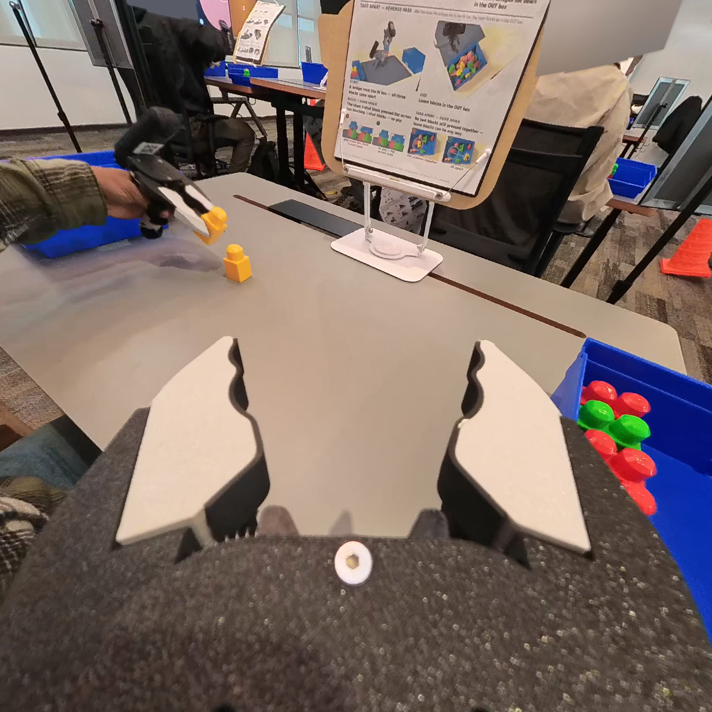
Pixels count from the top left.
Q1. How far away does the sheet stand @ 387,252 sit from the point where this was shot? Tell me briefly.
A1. The sheet stand @ 387,252 is at a depth of 26.2 inches.

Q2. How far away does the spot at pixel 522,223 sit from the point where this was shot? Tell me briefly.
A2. The spot at pixel 522,223 is at a depth of 43.3 inches.

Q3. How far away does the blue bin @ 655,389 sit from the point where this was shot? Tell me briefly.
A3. The blue bin @ 655,389 is at a depth of 13.6 inches.

